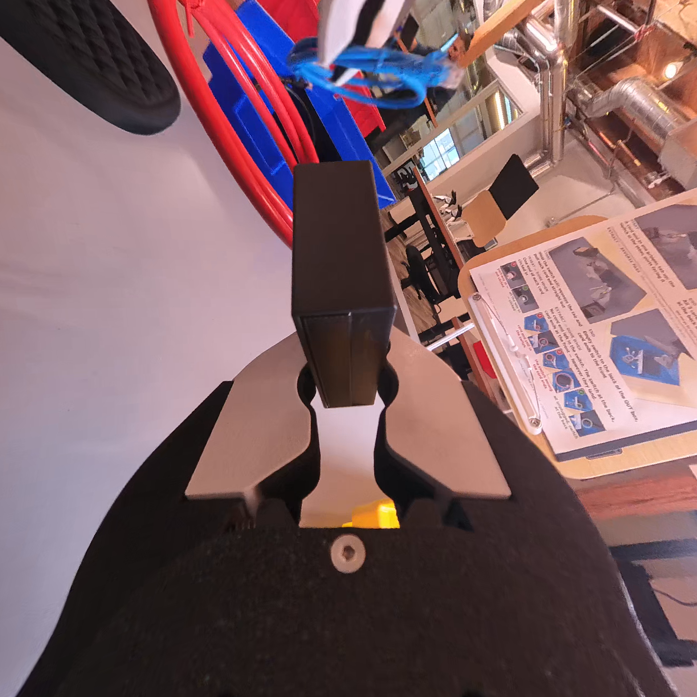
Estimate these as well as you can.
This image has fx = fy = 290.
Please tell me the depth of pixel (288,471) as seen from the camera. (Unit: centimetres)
The depth is 6.8 centimetres.
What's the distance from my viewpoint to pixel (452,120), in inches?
Depth: 194.7 inches.
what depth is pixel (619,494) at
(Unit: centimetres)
Somewhere near 196.5 centimetres.
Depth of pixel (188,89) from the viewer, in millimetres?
It's 93 millimetres away.
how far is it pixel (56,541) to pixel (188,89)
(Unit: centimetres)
Roughly 17.3 centimetres in a straight line.
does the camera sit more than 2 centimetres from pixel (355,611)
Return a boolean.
true
